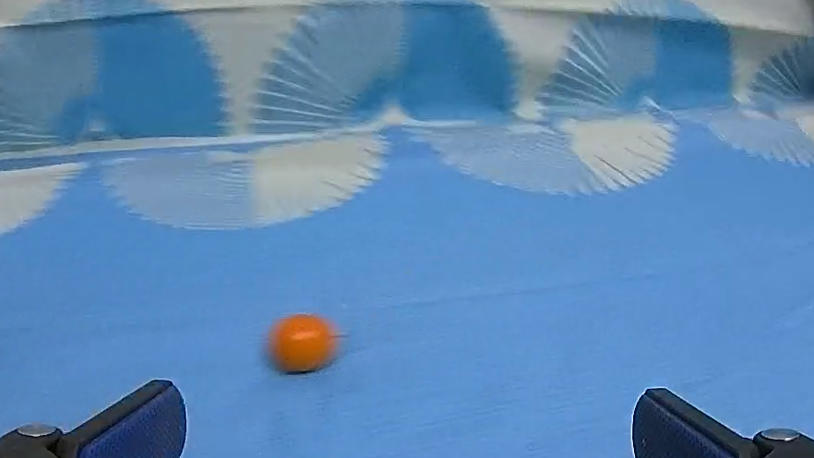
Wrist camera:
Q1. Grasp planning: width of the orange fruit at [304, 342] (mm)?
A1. Probably around 43 mm.

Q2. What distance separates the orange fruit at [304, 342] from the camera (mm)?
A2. About 397 mm.

